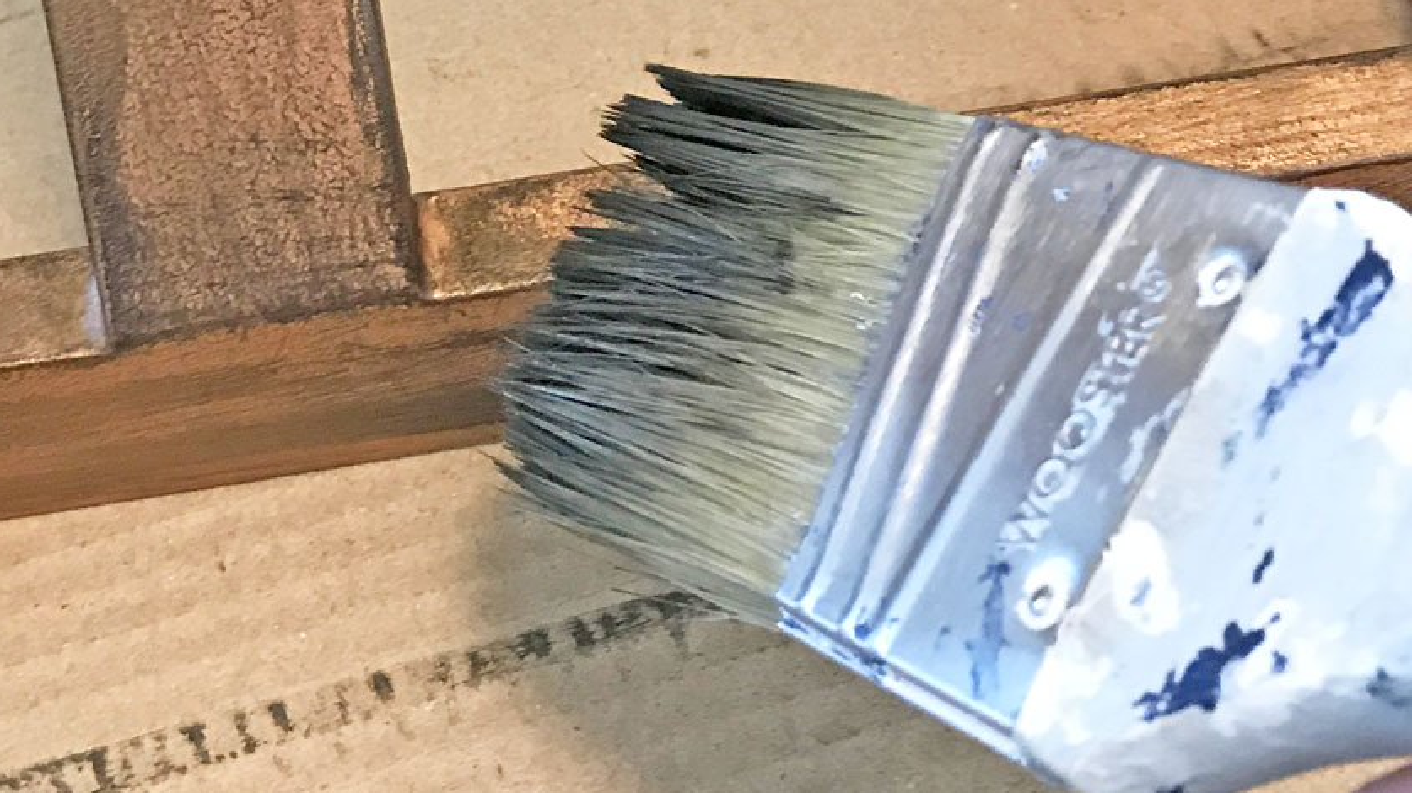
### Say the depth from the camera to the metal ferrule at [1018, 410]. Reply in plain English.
The estimated depth of the metal ferrule at [1018, 410] from the camera is 32.6 centimetres.

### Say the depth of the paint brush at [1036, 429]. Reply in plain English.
The estimated depth of the paint brush at [1036, 429] from the camera is 32.5 centimetres.

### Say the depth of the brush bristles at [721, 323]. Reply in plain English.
The estimated depth of the brush bristles at [721, 323] from the camera is 34.4 centimetres.

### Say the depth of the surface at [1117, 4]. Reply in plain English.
The estimated depth of the surface at [1117, 4] from the camera is 44.3 centimetres.

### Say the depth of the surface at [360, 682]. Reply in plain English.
The estimated depth of the surface at [360, 682] from the camera is 40.0 centimetres.

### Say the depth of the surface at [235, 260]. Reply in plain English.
The estimated depth of the surface at [235, 260] from the camera is 38.4 centimetres.

